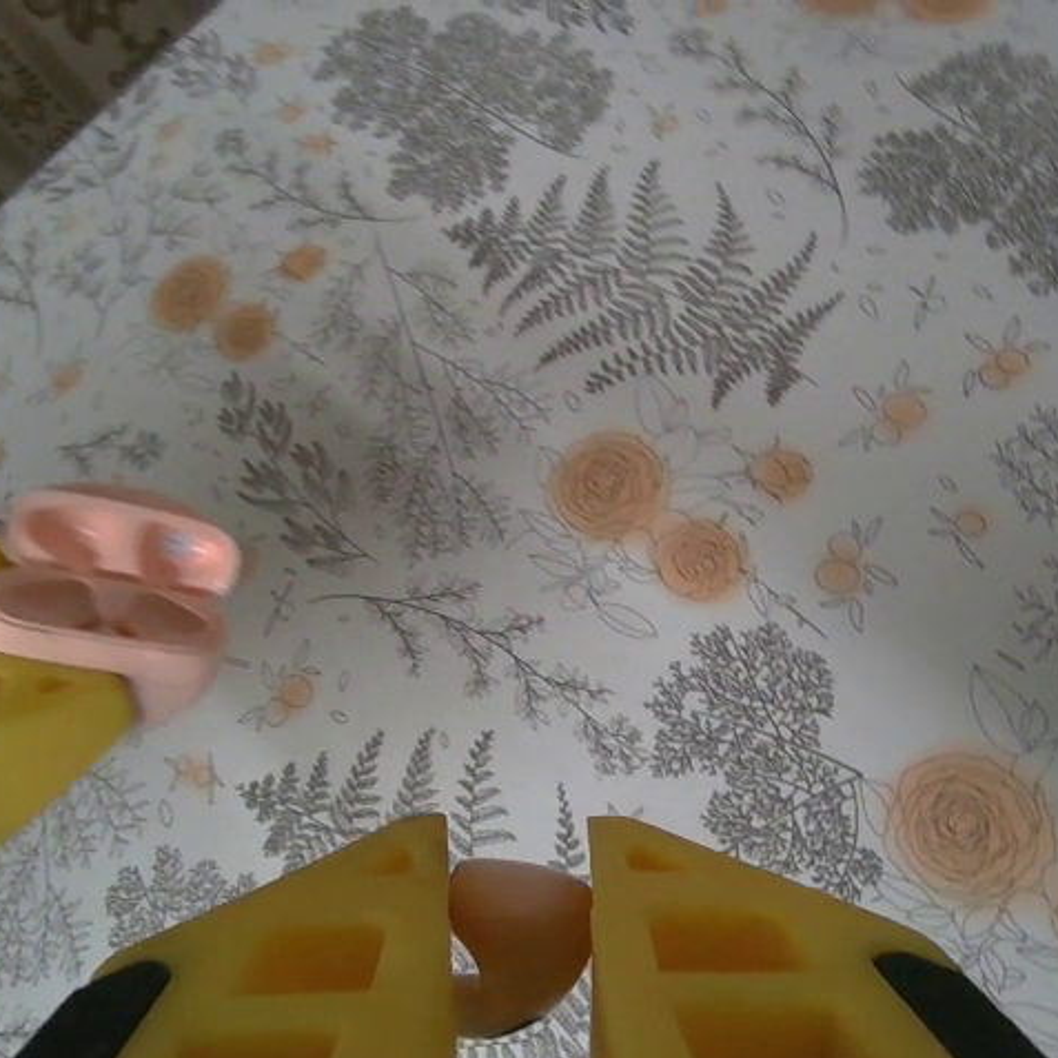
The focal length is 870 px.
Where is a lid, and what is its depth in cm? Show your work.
Position in the image: (94, 531)
Endpoints: (114, 575), (129, 488)
Size in pixels = sqrt((129 - 114)**2 + (575 - 488)**2) = 88 px
Real size ~ 1.9 cm
Depth = focal length * real size / size in pixels = 870 * 1.9 / 88 = 18.8 cm
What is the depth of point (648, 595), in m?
0.28
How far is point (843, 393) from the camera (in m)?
0.29
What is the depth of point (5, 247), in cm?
43.3
